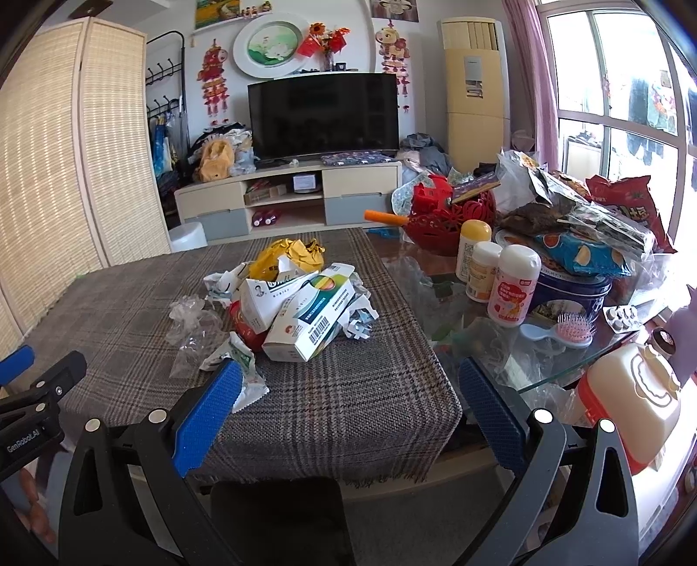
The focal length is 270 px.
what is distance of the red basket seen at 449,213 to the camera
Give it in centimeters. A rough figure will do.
Roughly 43 cm
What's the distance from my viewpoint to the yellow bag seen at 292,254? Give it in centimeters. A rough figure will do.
Roughly 39 cm
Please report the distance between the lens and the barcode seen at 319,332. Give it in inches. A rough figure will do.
Roughly 11 in
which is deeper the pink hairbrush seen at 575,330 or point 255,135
Point 255,135
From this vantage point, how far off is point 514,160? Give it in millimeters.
Roughly 494 mm
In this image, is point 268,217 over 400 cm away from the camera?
No
